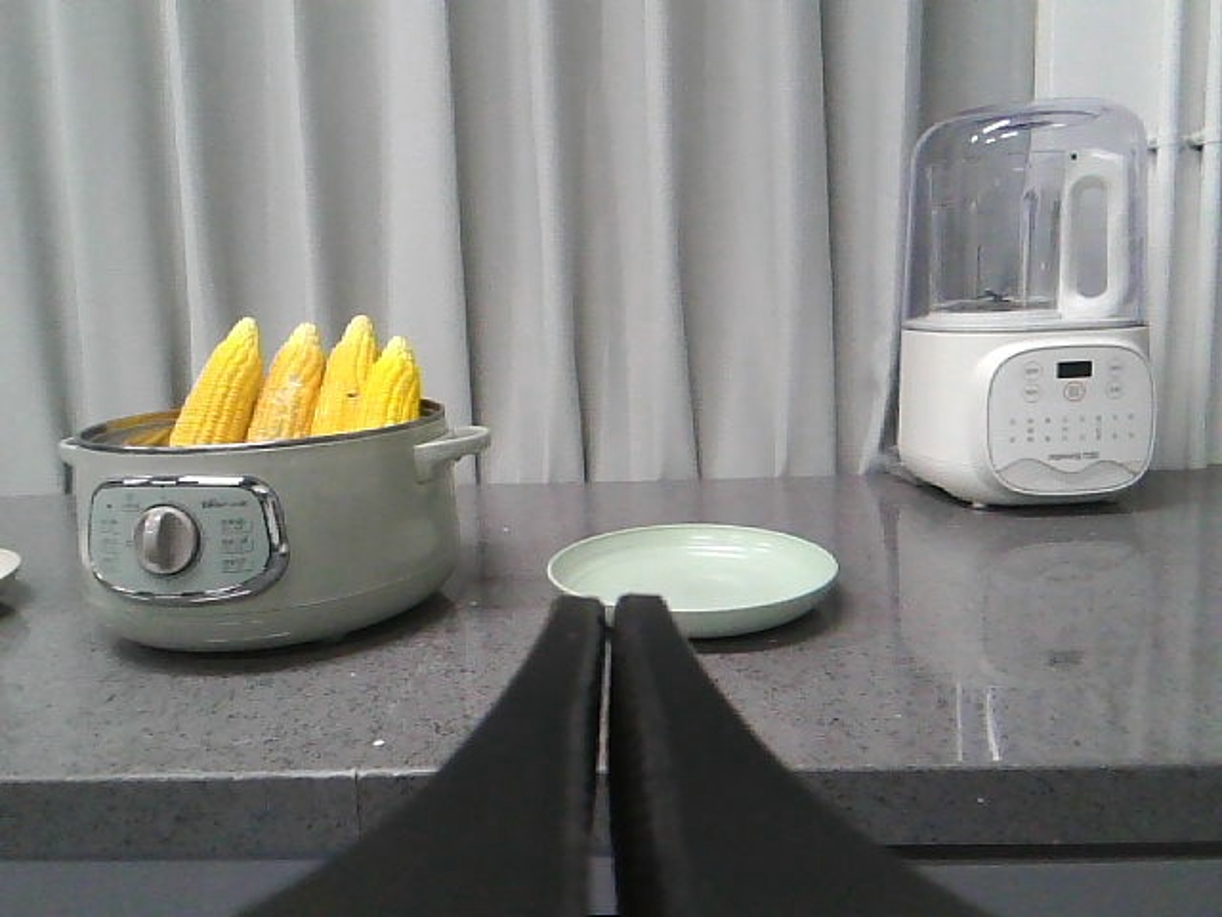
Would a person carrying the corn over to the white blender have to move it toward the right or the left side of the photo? Right.
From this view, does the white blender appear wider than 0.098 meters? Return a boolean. True
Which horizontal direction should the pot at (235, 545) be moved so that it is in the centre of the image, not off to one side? Right.
